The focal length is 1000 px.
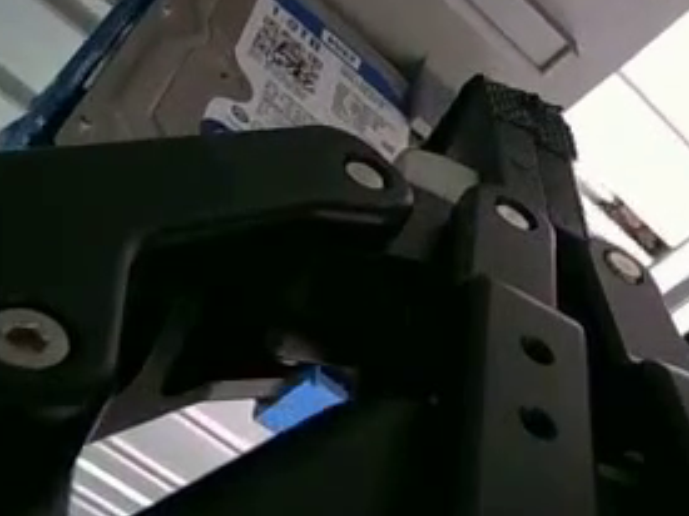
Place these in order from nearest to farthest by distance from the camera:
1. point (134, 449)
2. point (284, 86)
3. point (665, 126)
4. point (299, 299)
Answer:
point (299, 299)
point (284, 86)
point (665, 126)
point (134, 449)

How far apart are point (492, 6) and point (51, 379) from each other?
25.7 centimetres

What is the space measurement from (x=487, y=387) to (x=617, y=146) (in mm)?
281

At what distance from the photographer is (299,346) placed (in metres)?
0.11

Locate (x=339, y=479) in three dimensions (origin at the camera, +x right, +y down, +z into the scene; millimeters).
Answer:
(0, 17, 80)

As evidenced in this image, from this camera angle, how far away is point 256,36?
265 mm

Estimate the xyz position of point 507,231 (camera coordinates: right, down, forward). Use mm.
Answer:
(19, -3, 115)

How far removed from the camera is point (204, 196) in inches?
3.80

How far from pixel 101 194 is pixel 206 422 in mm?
366

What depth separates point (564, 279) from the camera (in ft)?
0.41

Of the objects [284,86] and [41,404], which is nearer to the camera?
[41,404]

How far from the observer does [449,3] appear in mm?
302

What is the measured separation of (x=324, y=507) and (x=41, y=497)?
0.02 m

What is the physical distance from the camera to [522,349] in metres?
0.09

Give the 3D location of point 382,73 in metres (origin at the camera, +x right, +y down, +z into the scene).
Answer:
(0.012, -0.058, 0.311)

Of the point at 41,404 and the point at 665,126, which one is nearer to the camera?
the point at 41,404

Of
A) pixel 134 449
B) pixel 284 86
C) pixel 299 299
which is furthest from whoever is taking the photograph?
pixel 134 449

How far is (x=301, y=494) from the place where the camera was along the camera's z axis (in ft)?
0.25

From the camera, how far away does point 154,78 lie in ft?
0.72

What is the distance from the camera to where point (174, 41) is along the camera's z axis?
0.766 ft

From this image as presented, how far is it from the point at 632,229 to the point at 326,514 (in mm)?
315

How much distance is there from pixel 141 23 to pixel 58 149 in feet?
0.47

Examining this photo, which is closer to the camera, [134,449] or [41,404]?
[41,404]
